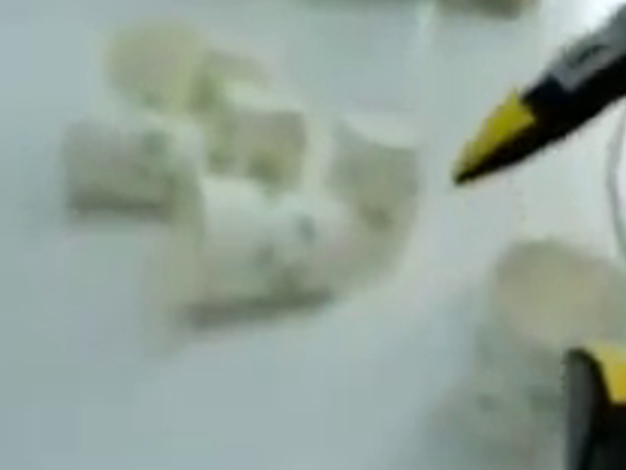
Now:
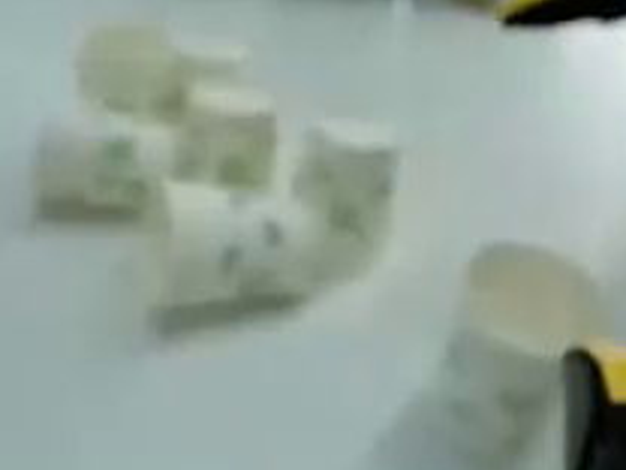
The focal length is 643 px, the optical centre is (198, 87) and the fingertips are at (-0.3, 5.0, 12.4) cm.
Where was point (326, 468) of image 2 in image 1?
[347, 464]
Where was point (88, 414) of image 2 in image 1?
[116, 407]
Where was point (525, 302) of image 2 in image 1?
[553, 299]
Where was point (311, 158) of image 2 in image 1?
[341, 156]
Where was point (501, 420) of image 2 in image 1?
[528, 416]
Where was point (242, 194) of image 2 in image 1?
[274, 191]
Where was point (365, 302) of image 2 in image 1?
[395, 298]
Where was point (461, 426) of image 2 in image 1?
[490, 422]
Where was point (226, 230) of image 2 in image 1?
[260, 227]
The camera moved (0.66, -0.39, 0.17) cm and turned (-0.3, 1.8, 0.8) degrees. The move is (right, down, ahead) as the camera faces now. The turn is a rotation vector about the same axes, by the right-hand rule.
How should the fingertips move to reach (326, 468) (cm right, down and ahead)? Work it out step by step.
In image 1: (347, 464)
Lens distortion: significant, but it mostly cancels in the depth
With the camera's turn undone = (347, 464) rotated by (0.3, -1.8, -0.8) degrees = (331, 455)
Shift in y = 455 − 468 = -13 px
Pixels from centre = 455 − 87 = 368 px
Depth = (focal length × move down − pixels from centre × move ahead) / shift = (643 × (-0.39) − 368 × 0.17) / (-13) = (-250.77 − 62.56) / (-13) = -313.33 / (-13) = 24.1 cm
Right of the camera ≈ 5.6 cm
Down from the camera ≈ 16.6 cm
From the fingertips = (right, down, depth) − fingertips = (5.6, 16.6, 24.1) − (-0.3, 5.0, 12.4) = (5.9, 11.6, 11.7) cm
Between the fingers? no
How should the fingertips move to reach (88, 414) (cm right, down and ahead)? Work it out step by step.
In image 1: (116, 407)
Lens distortion: too large to triangulate
Depth by eye ≈ 26.8 cm
Right of the camera ≈ -5.1 cm
Down from the camera ≈ 15.2 cm
From the fingertips = (right, down, depth) − fingertips = (-5.1, 15.2, 26.8) − (-0.3, 5.0, 12.4) = (-4.8, 10.2, 14.4) cm
Between the fingers? no
